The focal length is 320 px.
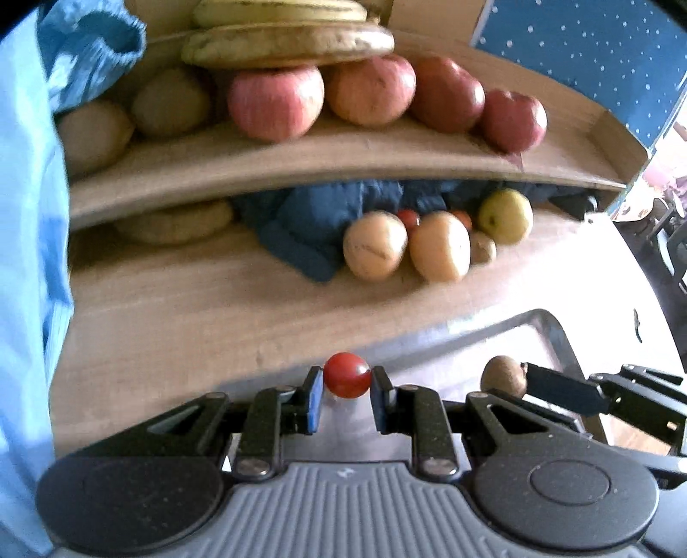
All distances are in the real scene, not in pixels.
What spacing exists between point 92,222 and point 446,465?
0.228m

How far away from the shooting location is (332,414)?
18.4 centimetres

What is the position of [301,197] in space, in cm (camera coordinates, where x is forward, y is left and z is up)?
(20.5, 3.0, 6.7)

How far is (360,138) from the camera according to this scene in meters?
0.213

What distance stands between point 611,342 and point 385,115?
32.3 cm

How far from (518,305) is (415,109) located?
7.23 inches

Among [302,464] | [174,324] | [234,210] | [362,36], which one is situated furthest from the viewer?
[234,210]

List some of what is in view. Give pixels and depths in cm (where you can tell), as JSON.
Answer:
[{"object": "small red cherry tomato", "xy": [347, 380], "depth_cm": 13.4}, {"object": "brown fruit", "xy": [503, 377]}, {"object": "metal tray", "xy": [507, 330], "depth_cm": 23.5}]

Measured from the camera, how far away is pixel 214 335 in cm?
19.6

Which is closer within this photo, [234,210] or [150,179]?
[150,179]

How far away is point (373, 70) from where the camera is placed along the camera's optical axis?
175mm

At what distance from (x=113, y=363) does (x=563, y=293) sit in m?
0.396

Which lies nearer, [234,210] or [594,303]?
[234,210]

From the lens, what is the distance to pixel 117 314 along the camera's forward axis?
7.32 inches

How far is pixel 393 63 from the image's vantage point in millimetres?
177

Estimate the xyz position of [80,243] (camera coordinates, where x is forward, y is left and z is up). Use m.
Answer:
(0.201, 0.230, 0.047)

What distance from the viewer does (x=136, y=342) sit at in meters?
0.181

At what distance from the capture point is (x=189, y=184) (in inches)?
6.64
